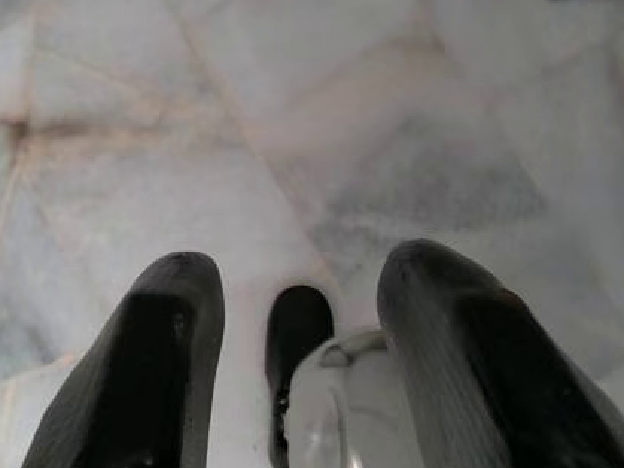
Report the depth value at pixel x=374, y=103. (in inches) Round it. 28
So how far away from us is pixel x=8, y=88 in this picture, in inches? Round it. 27
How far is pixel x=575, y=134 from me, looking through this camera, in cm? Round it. 74
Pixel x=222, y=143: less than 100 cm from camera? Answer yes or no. Yes
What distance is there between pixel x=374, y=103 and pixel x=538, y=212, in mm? 226
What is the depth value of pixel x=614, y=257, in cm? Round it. 72
